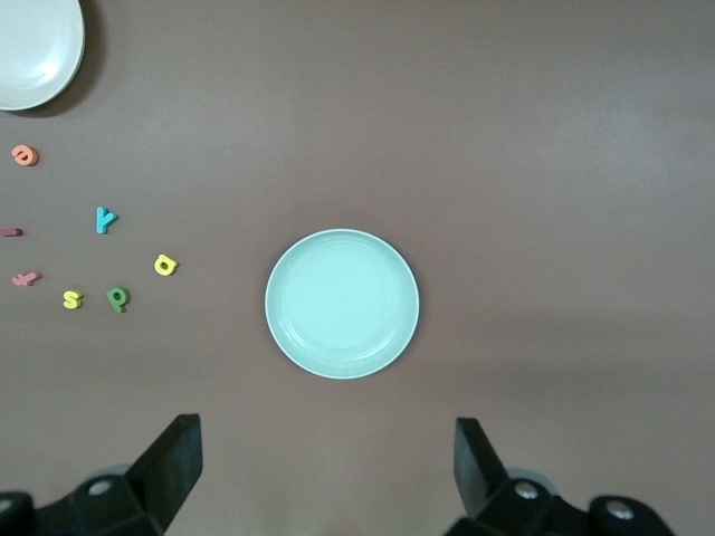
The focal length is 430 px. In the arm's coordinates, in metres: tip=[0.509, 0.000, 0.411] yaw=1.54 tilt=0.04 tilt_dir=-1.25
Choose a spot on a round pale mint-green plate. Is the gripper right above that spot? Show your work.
Round pale mint-green plate: at (341, 293)
Going straight down, the gripper lands at: (360, 275)
Gap right in the picture ~ -0.026 m
Gap up in the picture ~ -0.025 m
Picture right, in the arm's axes = (cos(yaw), sin(yaw)) = (cos(1.54), sin(1.54)) = (0.031, 1.000)
Picture up, in the arm's axes = (-sin(yaw), cos(yaw)) = (-1.000, 0.031)
Move = gap right * picture right + gap up * picture up = -0.026 * (0.031, 1.000) + (-0.025) * (-1.000, 0.031) = (0.024, -0.027) m
Goal = tip + move = (0.509, 0.000) + (0.024, -0.027) = (0.533, -0.027) m
Length of the move = sqrt(0.024**2 + (-0.027)**2) = 0.036 m
Lined up (within 0.02 m)? 0.036 >= 0.02, so no
